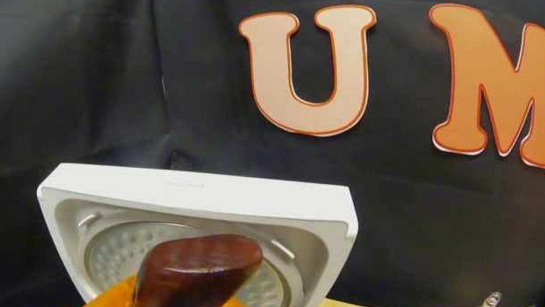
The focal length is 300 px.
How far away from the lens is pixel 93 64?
65.5 centimetres

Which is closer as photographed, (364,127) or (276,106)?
(364,127)

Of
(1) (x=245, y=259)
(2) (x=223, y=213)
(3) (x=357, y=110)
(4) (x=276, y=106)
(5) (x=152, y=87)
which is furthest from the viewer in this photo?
(5) (x=152, y=87)

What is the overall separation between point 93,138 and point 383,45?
79.4 centimetres

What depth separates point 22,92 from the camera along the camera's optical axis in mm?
502

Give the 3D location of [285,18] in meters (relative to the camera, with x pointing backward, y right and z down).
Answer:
(-0.609, 0.058, -0.346)

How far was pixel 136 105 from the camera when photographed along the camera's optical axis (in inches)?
29.58

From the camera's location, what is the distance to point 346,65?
581mm

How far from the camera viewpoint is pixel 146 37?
2.465 feet

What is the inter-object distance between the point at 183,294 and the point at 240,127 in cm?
68.3

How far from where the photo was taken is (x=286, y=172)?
2.301 ft

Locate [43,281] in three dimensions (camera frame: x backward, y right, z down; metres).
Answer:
(-0.603, -0.658, 0.484)

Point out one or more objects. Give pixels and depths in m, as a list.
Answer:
- bowl (192, 275): 0.067 m

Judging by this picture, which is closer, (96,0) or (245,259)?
(245,259)

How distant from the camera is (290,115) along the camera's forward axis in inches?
26.26

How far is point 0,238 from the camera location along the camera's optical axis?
48.0cm

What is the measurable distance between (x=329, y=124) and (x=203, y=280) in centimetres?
58.8

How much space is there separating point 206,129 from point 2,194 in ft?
2.003
